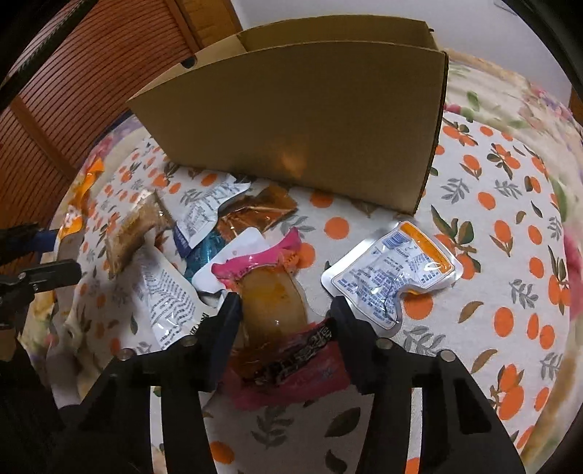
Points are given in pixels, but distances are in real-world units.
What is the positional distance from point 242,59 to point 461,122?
276mm

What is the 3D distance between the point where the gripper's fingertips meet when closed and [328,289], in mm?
32

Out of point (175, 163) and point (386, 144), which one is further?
point (175, 163)

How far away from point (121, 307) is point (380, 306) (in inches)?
9.51

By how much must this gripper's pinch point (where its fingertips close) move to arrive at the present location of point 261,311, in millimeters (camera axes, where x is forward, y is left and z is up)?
(-18, 13, 1)

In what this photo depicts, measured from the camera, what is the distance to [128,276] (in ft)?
0.666

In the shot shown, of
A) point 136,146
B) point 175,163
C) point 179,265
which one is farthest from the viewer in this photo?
point 136,146

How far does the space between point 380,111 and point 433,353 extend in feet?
0.476

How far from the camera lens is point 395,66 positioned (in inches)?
2.69

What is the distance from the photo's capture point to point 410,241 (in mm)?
136

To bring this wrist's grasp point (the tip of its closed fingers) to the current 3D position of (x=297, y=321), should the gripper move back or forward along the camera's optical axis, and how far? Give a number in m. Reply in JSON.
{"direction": "back", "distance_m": 0.021}

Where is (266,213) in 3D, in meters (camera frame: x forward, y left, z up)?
(0.183, 0.015, 0.024)

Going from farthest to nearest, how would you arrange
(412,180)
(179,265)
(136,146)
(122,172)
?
(136,146) > (122,172) > (179,265) > (412,180)

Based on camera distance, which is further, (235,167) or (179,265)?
(235,167)

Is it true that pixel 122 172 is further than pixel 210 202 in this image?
Yes

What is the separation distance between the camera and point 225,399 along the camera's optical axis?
12.3cm

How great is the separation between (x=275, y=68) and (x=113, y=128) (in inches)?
25.61

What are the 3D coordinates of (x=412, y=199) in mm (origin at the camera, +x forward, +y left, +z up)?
(140, -91, 30)

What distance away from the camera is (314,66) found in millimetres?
87

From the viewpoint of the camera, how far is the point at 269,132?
149mm

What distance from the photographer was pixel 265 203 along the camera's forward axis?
187 millimetres

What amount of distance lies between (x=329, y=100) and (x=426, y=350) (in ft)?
0.522

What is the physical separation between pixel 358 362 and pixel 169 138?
10.87 inches

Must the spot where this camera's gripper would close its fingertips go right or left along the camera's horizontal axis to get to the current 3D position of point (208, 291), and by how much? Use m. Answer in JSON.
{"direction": "left", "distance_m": 0.057}

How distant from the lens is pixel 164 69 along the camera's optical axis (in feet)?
1.917

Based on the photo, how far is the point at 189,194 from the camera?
23.9 centimetres

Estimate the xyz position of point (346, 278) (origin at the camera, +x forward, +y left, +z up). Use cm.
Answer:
(14.3, -4.1, -2.4)
